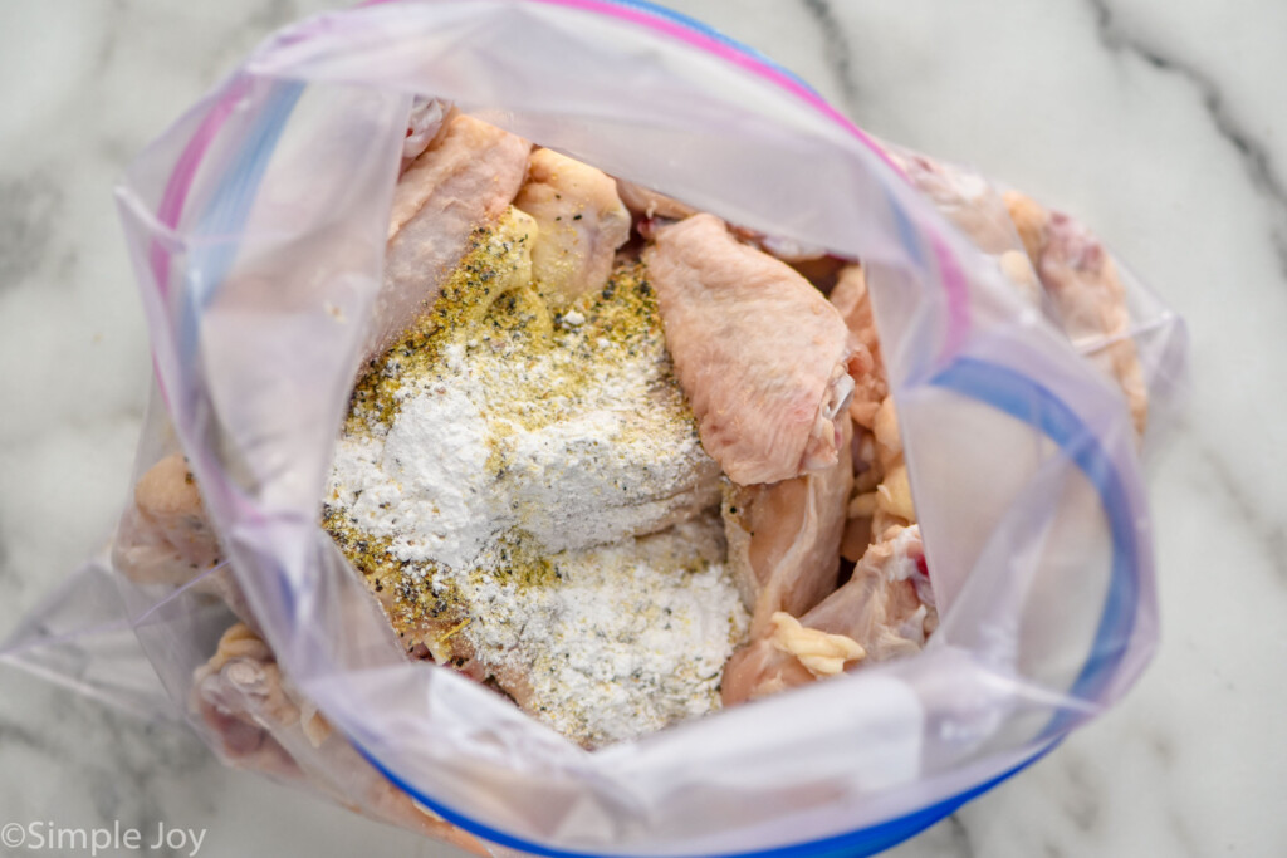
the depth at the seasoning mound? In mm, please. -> 381
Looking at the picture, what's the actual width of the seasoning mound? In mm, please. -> 94
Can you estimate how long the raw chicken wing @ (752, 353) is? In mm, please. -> 71
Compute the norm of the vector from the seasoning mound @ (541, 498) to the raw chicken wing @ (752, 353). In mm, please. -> 66
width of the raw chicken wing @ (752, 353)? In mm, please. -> 44
